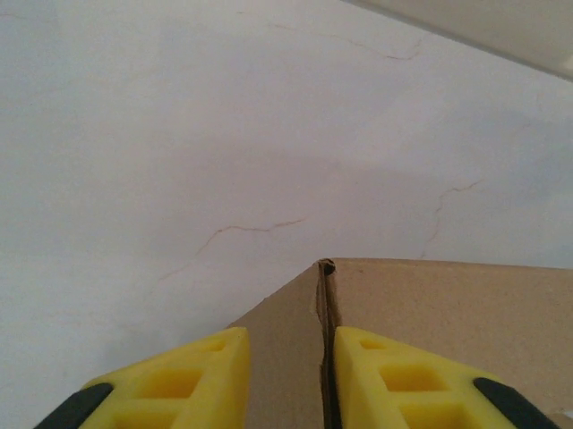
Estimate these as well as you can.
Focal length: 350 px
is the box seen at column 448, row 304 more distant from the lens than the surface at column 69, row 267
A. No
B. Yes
A.
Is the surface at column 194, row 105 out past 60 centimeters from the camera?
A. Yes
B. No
B.
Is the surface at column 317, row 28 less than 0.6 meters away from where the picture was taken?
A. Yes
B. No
A.
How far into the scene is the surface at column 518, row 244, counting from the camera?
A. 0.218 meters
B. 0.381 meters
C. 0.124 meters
B.
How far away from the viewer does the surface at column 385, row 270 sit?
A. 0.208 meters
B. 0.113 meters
B.
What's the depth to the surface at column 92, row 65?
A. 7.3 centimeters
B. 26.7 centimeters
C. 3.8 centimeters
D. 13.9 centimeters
B.
